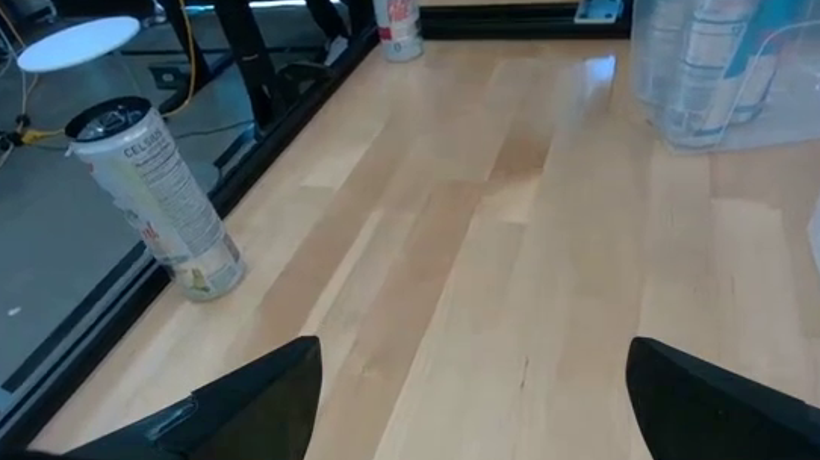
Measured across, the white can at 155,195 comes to 5.4cm.
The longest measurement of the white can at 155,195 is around 16.0cm.
